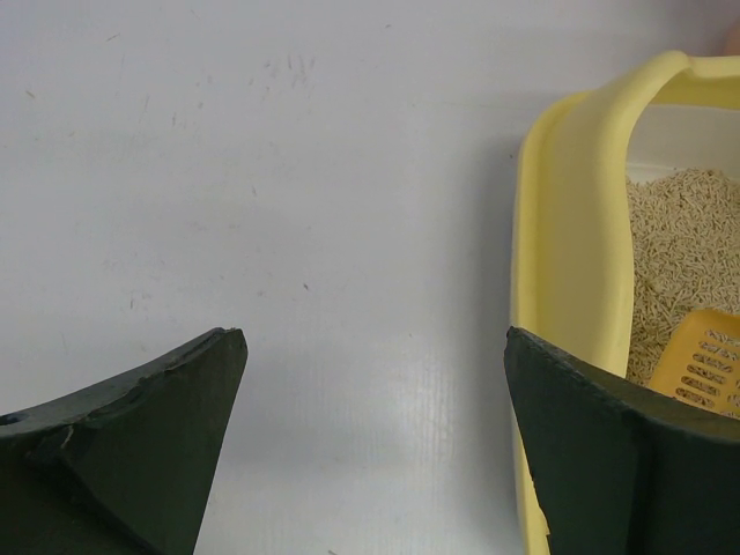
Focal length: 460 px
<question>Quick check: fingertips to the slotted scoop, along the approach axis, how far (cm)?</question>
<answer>7.6cm or so.</answer>
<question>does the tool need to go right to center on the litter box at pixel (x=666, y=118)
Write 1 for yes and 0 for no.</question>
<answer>1</answer>
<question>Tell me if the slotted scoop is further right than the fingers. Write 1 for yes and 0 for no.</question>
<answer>1</answer>
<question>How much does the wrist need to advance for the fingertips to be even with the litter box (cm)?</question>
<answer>Approximately 22.1cm.</answer>
